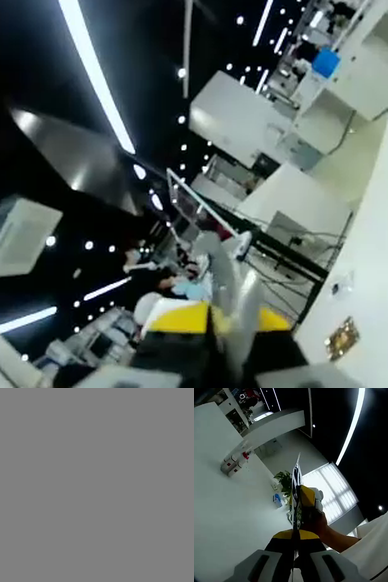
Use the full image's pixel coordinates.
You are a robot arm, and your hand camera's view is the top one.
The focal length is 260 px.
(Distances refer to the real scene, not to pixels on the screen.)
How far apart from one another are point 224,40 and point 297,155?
2.549 meters

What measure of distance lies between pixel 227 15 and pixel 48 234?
4.306 meters

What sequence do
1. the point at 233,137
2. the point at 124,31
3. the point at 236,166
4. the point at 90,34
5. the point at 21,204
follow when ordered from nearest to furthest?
the point at 90,34, the point at 21,204, the point at 124,31, the point at 233,137, the point at 236,166

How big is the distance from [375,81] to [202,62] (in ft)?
10.081

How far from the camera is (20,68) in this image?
1.653 meters

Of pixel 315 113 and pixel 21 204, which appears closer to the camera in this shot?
pixel 21 204

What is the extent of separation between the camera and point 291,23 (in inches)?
182.69

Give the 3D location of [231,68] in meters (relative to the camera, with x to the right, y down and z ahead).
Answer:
(0.740, -2.660, 5.055)

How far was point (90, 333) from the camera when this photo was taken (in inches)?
194.49

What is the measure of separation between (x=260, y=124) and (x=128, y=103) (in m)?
2.350

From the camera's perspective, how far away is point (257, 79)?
497.3 cm

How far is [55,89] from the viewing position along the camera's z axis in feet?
7.073

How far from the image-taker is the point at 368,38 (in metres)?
1.722

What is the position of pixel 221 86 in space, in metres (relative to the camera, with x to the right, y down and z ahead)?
(0.489, -2.048, 4.711)

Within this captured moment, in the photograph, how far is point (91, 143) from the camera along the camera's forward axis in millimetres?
549

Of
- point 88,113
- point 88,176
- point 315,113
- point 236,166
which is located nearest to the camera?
point 88,176

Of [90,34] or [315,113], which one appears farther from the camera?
[315,113]

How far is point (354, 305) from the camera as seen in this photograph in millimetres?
340

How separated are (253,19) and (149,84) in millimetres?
2897

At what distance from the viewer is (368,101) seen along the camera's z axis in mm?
2228

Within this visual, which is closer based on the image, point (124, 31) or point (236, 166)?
point (124, 31)

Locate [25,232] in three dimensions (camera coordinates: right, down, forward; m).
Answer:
(-1.762, 0.402, 2.308)

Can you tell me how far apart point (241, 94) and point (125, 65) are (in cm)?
251.4
